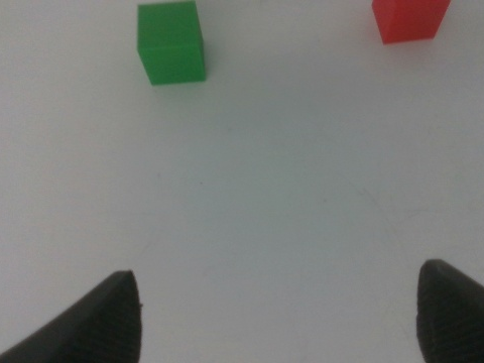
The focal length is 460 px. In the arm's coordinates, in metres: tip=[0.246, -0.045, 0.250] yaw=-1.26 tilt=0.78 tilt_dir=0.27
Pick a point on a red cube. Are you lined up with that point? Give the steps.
Red cube: at (409, 18)
Spot straight below the gripper: (268, 353)
Gap right in the picture ≈ 0.133 m
Gap up in the picture ≈ 0.277 m
Picture right, in the arm's axes = (cos(yaw), sin(yaw)) = (cos(-1.26), sin(-1.26)) = (0.306, -0.952)
Picture up, in the arm's axes = (-sin(yaw), cos(yaw)) = (0.952, 0.306)
Move = gap right × picture right + gap up × picture up = 0.133 × (0.306, -0.952) + 0.277 × (0.952, 0.306) = (0.304, -0.042) m
Target = tip + move = (0.246, -0.045) + (0.304, -0.042) = (0.550, -0.087) m
Length of the move = √(0.304² + (-0.042)²) = 0.307 m
Lined up (within 0.02 m)? 0.307 ≥ 0.02, so no
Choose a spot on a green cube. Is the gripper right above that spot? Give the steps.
Green cube: at (171, 40)
Spot straight below the gripper: (268, 353)
Gap right in the picture ≈ -0.077 m
Gap up in the picture ≈ 0.247 m
Picture right, in the arm's axes = (cos(yaw), sin(yaw)) = (cos(-1.26), sin(-1.26)) = (0.306, -0.952)
Picture up, in the arm's axes = (-sin(yaw), cos(yaw)) = (0.952, 0.306)
Move = gap right × picture right + gap up × picture up = -0.077 × (0.306, -0.952) + 0.247 × (0.952, 0.306) = (0.212, 0.149) m
Target = tip + move = (0.246, -0.045) + (0.212, 0.149) = (0.458, 0.104) m
Length of the move = √(0.212² + 0.149²) = 0.259 m
Lined up (within 0.02 m)? 0.259 ≥ 0.02, so no
